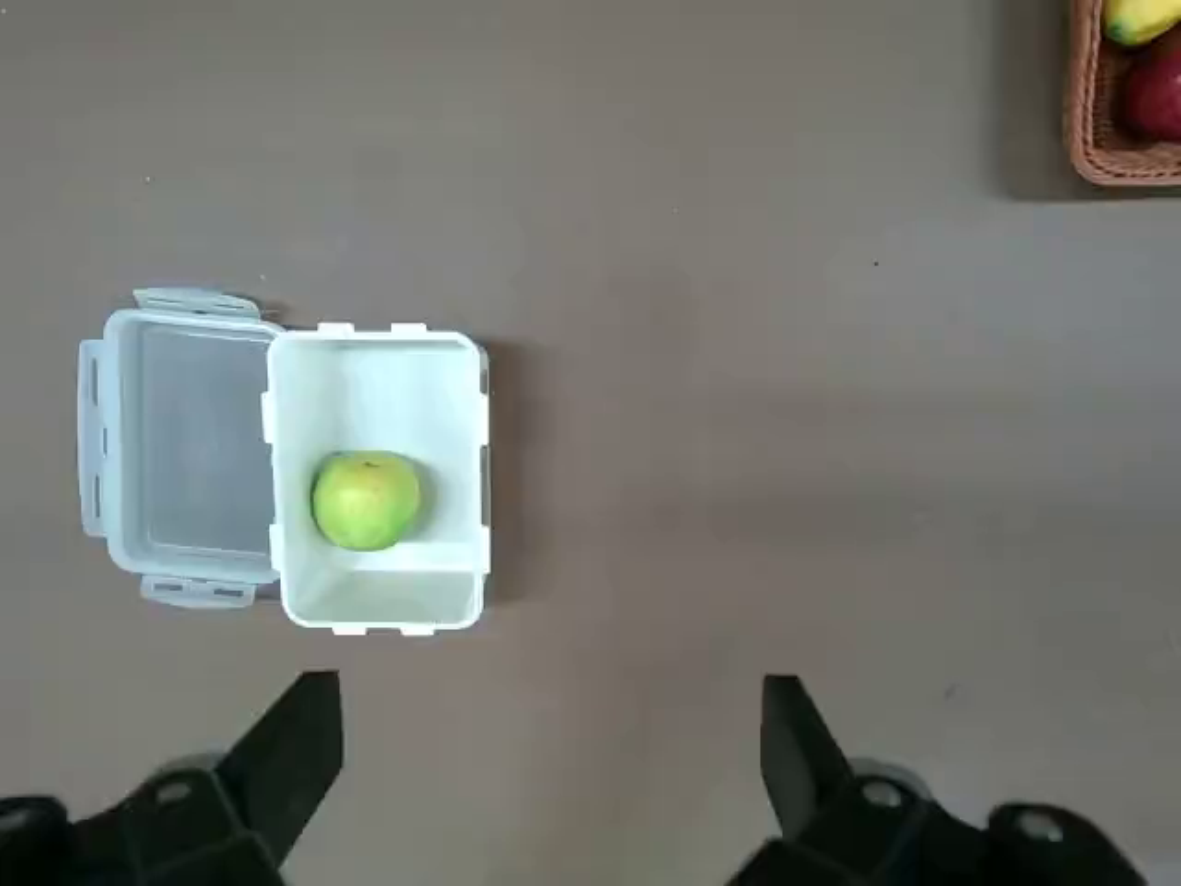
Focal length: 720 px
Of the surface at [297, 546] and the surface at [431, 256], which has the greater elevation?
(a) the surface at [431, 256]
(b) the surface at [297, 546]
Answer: b
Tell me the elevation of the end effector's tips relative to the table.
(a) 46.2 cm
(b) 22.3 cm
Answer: a
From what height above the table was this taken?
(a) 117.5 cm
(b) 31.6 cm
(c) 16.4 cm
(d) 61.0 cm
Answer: d
